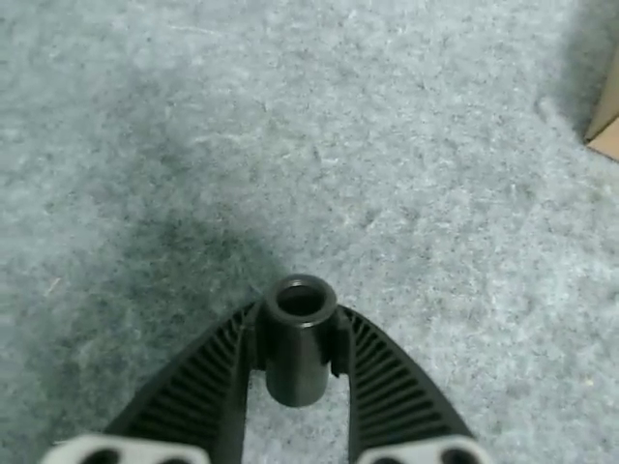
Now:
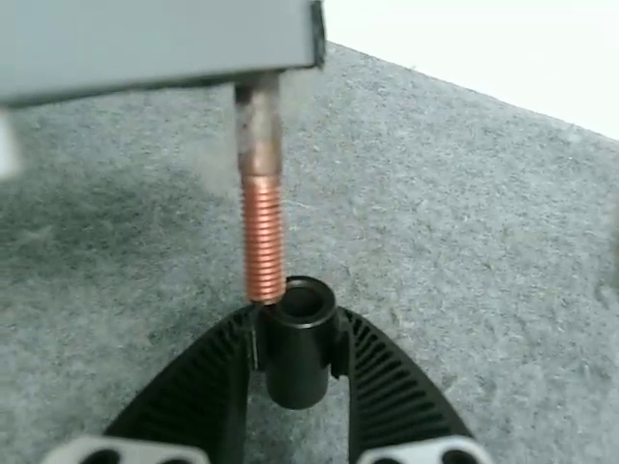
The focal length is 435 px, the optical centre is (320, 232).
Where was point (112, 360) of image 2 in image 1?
[9, 233]
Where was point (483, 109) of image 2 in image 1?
out of view
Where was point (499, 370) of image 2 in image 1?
[425, 198]
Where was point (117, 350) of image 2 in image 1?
[12, 222]
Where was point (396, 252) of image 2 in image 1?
[320, 80]
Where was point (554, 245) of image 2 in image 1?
[498, 53]
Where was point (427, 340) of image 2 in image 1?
[353, 176]
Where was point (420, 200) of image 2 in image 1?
[349, 11]
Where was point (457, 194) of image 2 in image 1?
[394, 0]
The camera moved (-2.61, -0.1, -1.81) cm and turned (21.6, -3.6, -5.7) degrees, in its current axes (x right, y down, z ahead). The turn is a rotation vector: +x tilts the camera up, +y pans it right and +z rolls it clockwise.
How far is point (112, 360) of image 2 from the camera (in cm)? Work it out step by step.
Same point in image 1: (9, 233)
Lens distortion: small
Corrected for the turn = (9, 233) rotated by (-21.6, 3.6, 5.7) degrees = (25, 370)
Disparity in x = 25 - 112 = -87 px
Pixels from centre = 25 - 320 = -295 px
Depth = (focal length × move right - pixels from centre × move ahead) / disparity = (435 × (-2.61) - (-295) × (-1.81)) / (-87) = (-1135.35 - 533.95) / (-87) = -1669.3 / (-87) = 19.2 cm
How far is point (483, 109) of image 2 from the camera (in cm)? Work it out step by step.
Same point in image 1: out of view, so can't triangulate
Depth by eye ≈ 38.5 cm
